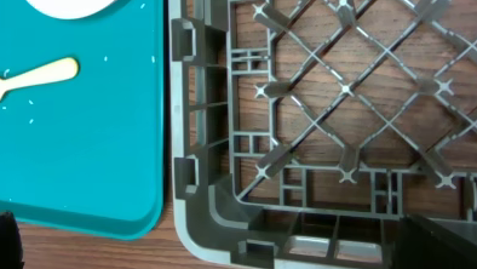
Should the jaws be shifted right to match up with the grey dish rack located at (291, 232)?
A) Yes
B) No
A
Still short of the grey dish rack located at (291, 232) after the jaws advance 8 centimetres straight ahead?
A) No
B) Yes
B
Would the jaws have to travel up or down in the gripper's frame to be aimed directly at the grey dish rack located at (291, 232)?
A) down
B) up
A
